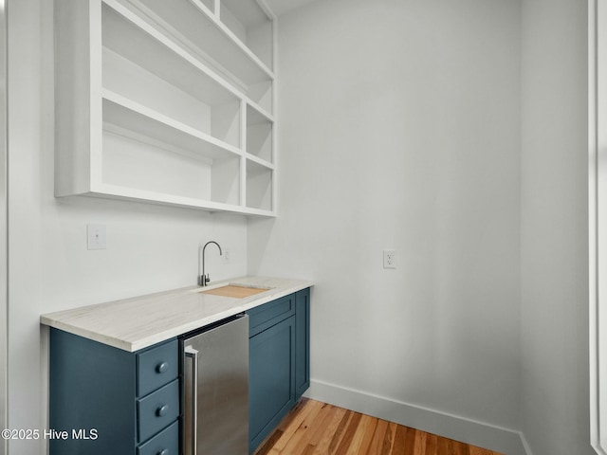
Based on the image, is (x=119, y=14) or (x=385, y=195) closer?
(x=119, y=14)

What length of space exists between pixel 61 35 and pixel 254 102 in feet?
3.77

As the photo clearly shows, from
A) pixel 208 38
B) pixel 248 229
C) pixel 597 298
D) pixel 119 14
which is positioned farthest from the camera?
pixel 248 229

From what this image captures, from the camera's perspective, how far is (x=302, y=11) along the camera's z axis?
2227 mm

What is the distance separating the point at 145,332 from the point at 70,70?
109 centimetres

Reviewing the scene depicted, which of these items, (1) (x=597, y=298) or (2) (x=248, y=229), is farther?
(2) (x=248, y=229)

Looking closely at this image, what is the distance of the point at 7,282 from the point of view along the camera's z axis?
109 cm

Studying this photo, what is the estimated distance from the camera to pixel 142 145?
162 centimetres

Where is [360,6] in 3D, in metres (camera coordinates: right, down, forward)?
(0.40, -1.55, 2.04)

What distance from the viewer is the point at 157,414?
1000 millimetres

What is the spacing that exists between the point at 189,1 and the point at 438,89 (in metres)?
1.51

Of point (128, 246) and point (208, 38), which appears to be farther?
point (208, 38)

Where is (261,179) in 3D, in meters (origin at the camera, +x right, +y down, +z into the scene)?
(-0.34, -0.39, 2.34)

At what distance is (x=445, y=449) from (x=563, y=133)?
1718 mm

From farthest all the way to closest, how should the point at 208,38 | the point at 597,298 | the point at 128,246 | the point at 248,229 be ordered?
the point at 248,229 > the point at 208,38 > the point at 128,246 > the point at 597,298

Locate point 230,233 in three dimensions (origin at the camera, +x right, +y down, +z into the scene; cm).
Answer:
(-56, 5, 225)

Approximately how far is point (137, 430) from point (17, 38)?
1.52 m

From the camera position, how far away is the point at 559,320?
1186mm

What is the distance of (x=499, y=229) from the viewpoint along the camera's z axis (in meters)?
1.64

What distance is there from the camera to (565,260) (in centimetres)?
114

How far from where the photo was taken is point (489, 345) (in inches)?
65.3

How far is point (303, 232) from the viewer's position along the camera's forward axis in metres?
2.19

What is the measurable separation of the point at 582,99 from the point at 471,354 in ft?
4.50
